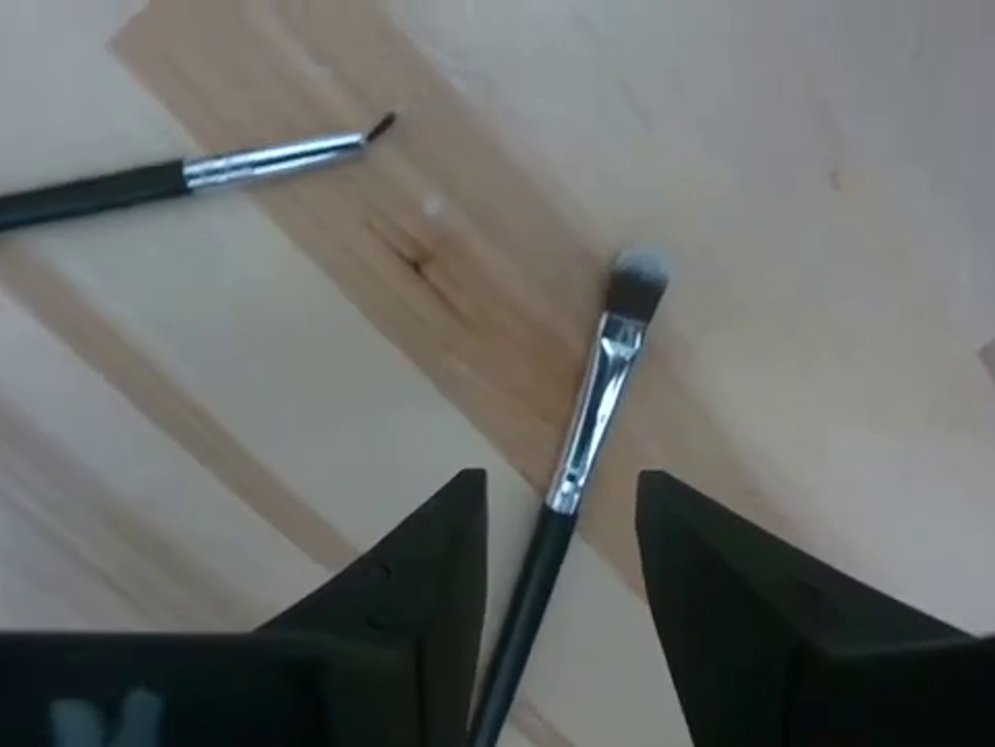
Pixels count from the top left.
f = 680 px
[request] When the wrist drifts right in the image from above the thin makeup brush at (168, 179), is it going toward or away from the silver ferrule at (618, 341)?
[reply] Toward
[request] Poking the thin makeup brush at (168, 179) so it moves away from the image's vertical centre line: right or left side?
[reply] Right
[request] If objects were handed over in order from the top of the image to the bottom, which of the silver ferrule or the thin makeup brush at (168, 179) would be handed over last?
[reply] The silver ferrule
